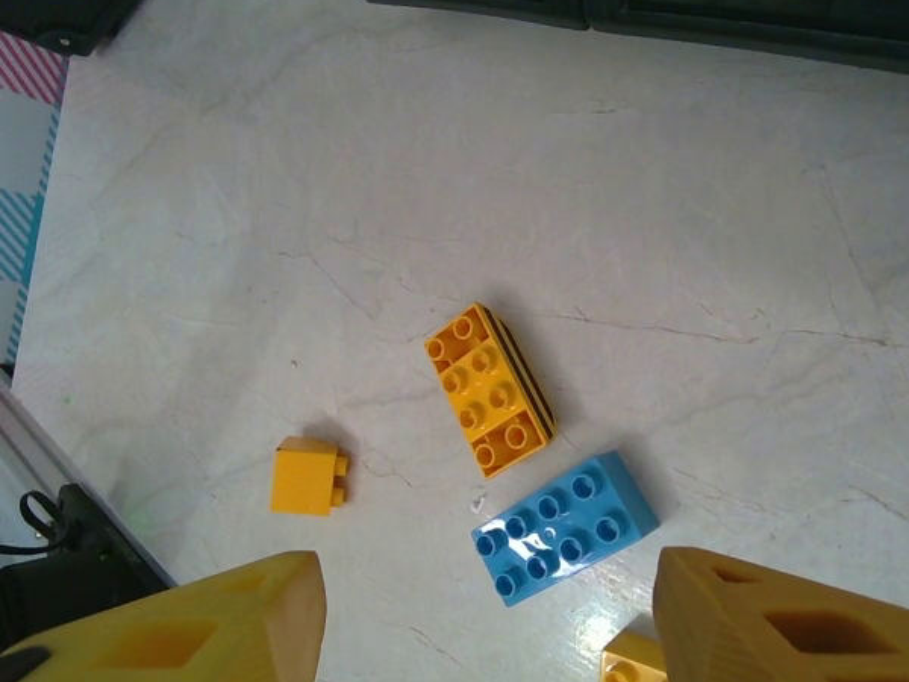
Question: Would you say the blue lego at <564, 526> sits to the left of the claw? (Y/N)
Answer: N

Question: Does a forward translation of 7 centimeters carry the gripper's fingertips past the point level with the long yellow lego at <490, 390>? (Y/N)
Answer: N

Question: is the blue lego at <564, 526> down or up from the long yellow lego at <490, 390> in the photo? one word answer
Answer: down

